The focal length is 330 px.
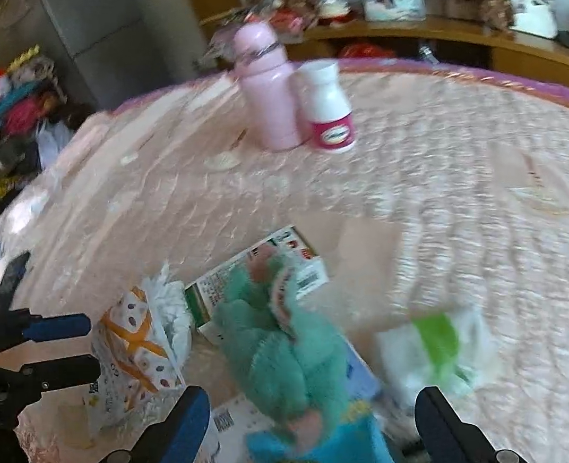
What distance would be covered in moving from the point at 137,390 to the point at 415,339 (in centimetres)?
19.0

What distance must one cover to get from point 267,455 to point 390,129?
0.383 meters

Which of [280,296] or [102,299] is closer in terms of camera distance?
[280,296]

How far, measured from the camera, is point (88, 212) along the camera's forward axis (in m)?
0.494

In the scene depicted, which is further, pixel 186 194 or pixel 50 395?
pixel 186 194

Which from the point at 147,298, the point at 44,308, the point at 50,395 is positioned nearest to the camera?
the point at 147,298

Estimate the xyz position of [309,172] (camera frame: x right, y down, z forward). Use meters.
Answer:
(0.027, -0.067, 0.365)

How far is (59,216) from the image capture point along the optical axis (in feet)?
1.770

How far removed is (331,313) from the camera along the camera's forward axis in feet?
0.757

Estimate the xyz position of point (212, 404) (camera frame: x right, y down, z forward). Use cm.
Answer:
(-5.3, 11.9, 20.4)

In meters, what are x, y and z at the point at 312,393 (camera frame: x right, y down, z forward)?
(0.013, 0.075, 0.138)

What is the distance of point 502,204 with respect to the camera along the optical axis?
0.261 m

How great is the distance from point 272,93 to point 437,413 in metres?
0.360

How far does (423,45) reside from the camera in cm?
115.1

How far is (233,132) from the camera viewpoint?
0.504m

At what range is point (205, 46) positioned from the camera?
6.153ft

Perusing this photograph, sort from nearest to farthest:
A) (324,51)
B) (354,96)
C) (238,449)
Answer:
(238,449), (354,96), (324,51)

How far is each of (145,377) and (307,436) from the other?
12.1cm

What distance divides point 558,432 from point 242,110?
61.5 centimetres

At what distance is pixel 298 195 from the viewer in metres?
0.339

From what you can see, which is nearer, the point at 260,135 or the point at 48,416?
the point at 48,416

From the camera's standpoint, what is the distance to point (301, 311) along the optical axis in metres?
0.163

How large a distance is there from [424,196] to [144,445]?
29.7cm
